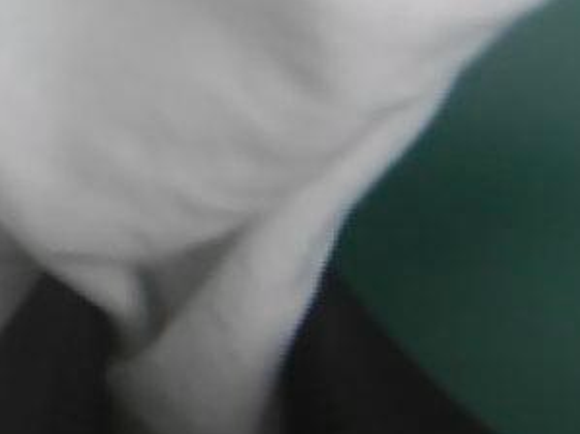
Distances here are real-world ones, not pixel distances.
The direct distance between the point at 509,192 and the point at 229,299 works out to 4 centimeters.
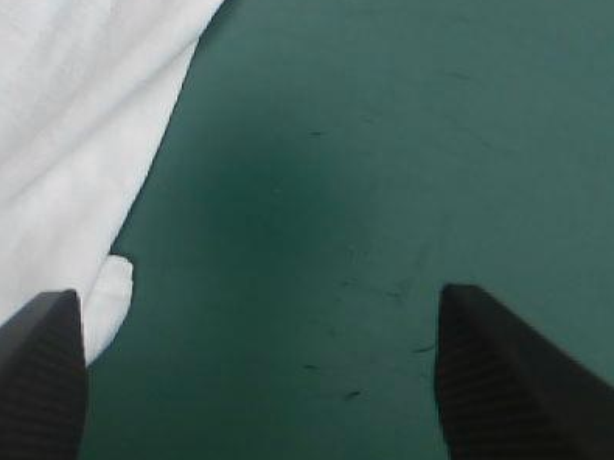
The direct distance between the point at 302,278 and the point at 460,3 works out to 12 centimeters.
